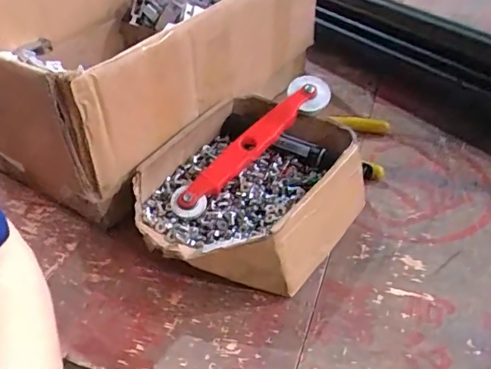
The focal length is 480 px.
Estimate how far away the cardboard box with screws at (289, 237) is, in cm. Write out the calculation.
Opposite edges: (143, 162), (344, 234)
True size parallel to the image plane ≈ 20.0 cm
Apparent size = √((344 - 143)² + (234 - 162)²) = 214 px
Distance from the camera = focal length · true size / apparent size = 480 · 20.0 / 214 = 44.9 cm
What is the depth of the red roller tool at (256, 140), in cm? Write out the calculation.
Opposite edges: (174, 212), (324, 82)
True size parallel to the image plane ≈ 19.4 cm
Apparent size = √((324 - 174)² + (212 - 82)²) = 198 px
Distance from the camera = focal length · true size / apparent size = 480 · 19.4 / 198 = 47.0 cm
